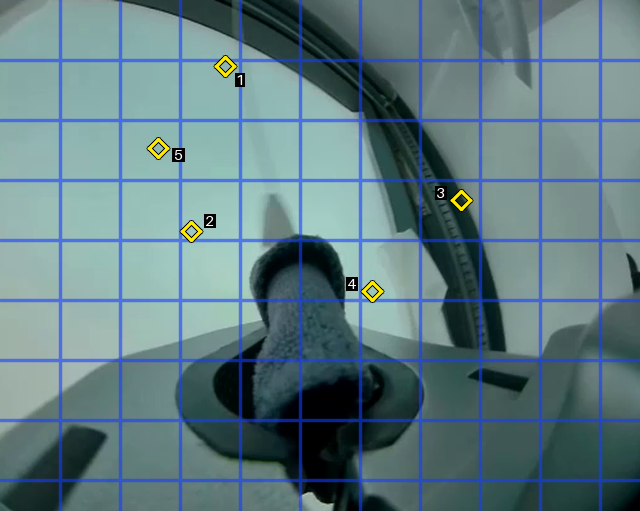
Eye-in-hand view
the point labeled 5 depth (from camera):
12.7 cm.
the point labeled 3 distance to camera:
32.4 cm.
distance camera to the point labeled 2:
14.7 cm.
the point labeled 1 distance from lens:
18.8 cm.
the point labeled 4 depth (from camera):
29.7 cm.
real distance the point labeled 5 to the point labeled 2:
9.4 cm.
